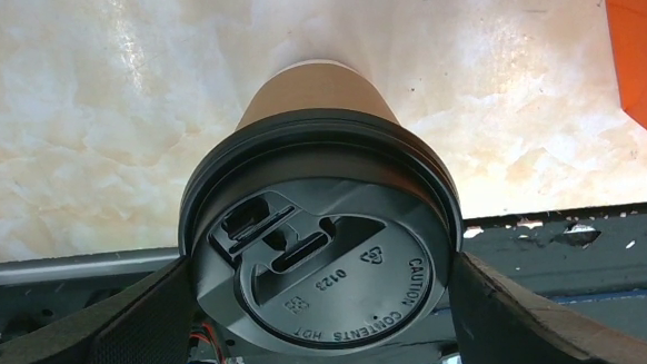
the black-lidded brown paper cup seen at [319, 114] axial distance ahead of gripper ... 0.017 m
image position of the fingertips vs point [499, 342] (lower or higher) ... higher
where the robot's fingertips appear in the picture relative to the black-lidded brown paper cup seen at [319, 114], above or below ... below
